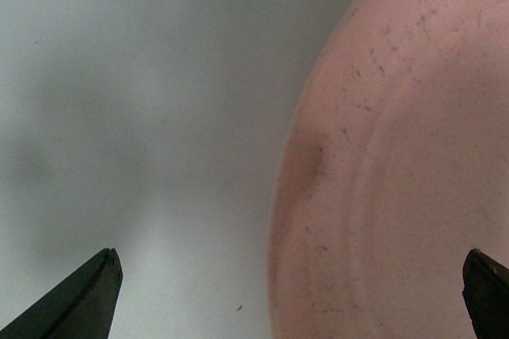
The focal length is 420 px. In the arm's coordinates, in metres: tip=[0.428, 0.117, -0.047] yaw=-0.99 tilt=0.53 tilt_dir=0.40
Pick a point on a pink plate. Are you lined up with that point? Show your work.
Pink plate: at (435, 170)
Going straight down, the gripper lands at: (261, 231)
Error right in the image ≈ 0.056 m
Error up in the image ≈ 0.020 m
Image right, in the arm's axes = (cos(yaw), sin(yaw)) = (cos(-0.99), sin(-0.99)) = (0.549, -0.836)
Image up, in the arm's axes = (-sin(yaw), cos(yaw)) = (0.836, 0.549)
Move = error right × image right + error up × image up = 0.056 × (0.549, -0.836) + 0.020 × (0.836, 0.549) = (0.047, -0.036) m
New position = tip + move = (0.428, 0.117) + (0.047, -0.036) = (0.475, 0.081) m
Length of the move = √(0.047² + (-0.036)²) = 0.059 m
Lined up (within 0.02 m)? 0.059 ≥ 0.02, so no
